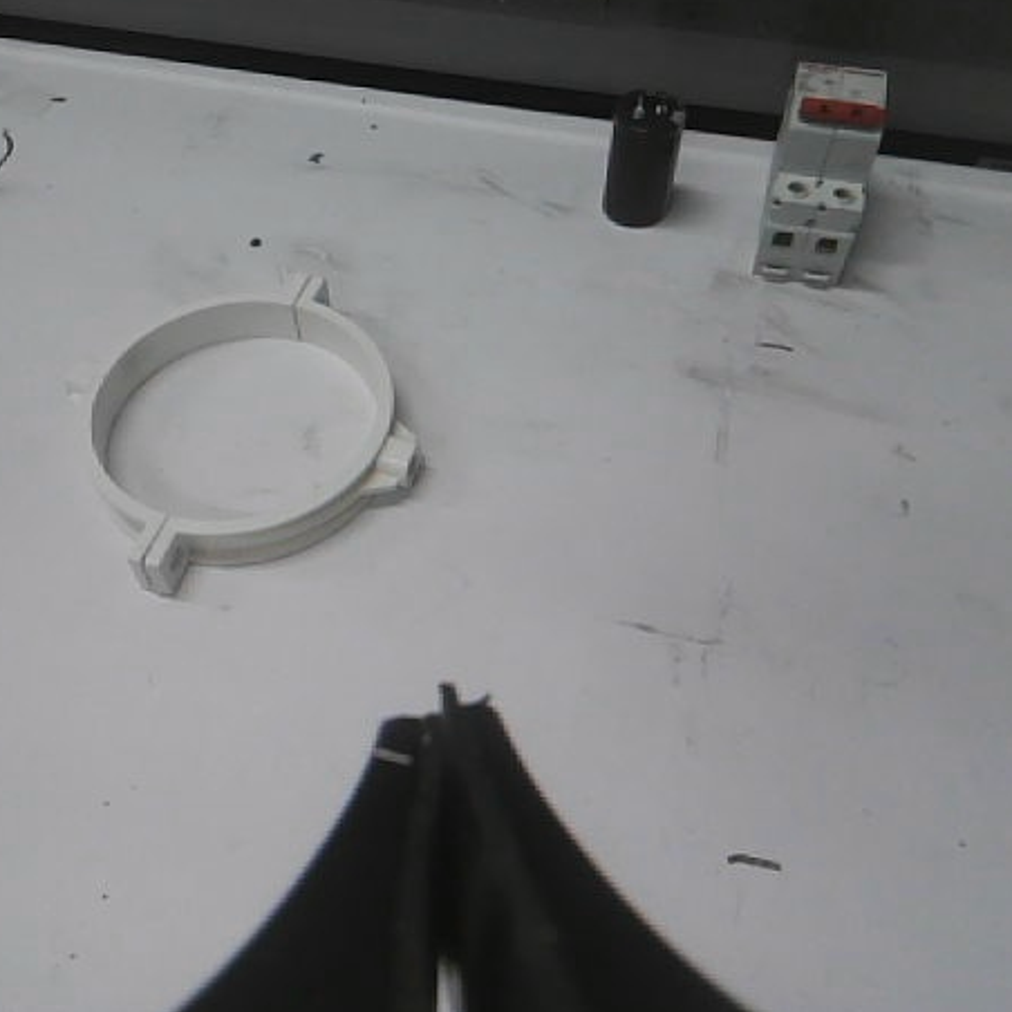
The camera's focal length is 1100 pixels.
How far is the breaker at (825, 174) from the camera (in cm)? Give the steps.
Actual size ≈ 3.7 cm
Edges: (774, 163), (866, 184)
Size in pixels = √((866 - 774)² + (184 - 163)²) = 94 px
Distance from the camera = focal length · actual size / size in pixels = 1100 · 3.7 / 94 = 43.3 cm
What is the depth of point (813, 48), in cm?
50.2
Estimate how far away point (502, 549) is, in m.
0.403
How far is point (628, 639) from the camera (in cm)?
37.9
